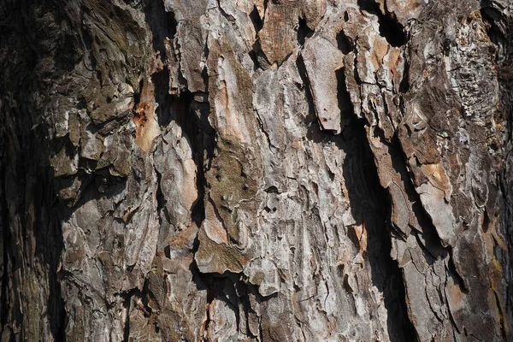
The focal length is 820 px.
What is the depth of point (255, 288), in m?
0.690
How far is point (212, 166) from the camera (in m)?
0.689
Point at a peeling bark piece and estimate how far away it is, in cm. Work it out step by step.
Pixel: (324, 80)
Endpoints: (318, 36), (331, 130)
Span in pixels = √((331 − 318)² + (130 − 36)²) = 95 px
True span ≈ 8.0 cm
Depth = focal length × true span / span in pixels = 820 × 8.0 / 95 = 69.1 cm
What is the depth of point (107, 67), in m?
0.703
